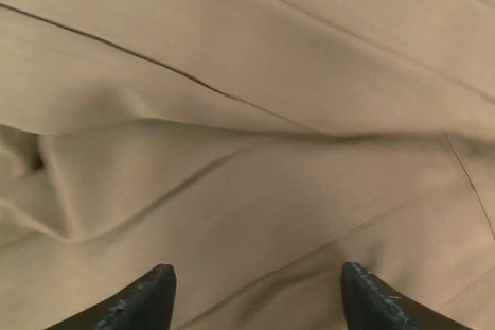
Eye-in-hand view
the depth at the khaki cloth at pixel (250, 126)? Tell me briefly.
15.8 cm from the camera.
